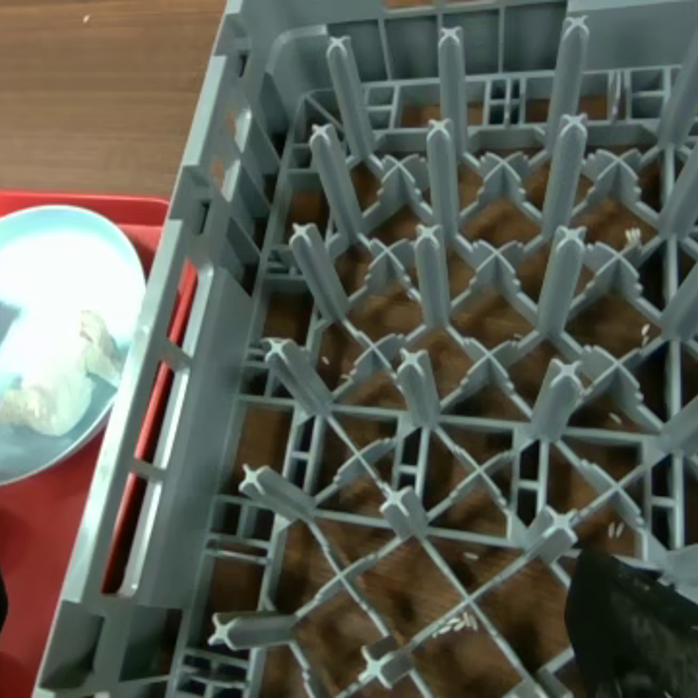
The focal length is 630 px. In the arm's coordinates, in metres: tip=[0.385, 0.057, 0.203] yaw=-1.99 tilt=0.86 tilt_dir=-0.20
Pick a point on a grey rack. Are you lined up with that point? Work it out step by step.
Grey rack: at (596, 388)
Where the gripper would land, going straight down: (396, 605)
Gap right in the picture ≈ 0.093 m
Gap up in the picture ≈ 0.088 m
Picture right, in the arm's axes = (cos(yaw), sin(yaw)) = (cos(-1.99), sin(-1.99)) = (-0.407, -0.913)
Picture up, in the arm's axes = (-sin(yaw), cos(yaw)) = (0.913, -0.407)
Move = gap right × picture right + gap up × picture up = 0.093 × (-0.407, -0.913) + 0.088 × (0.913, -0.407) = (0.042, -0.121) m
New position = tip + move = (0.385, 0.057) + (0.042, -0.121) = (0.427, -0.064) m
Length of the move = √(0.042² + (-0.121)²) = 0.128 m
Lined up (within 0.02 m)? 0.128 ≥ 0.02, so no
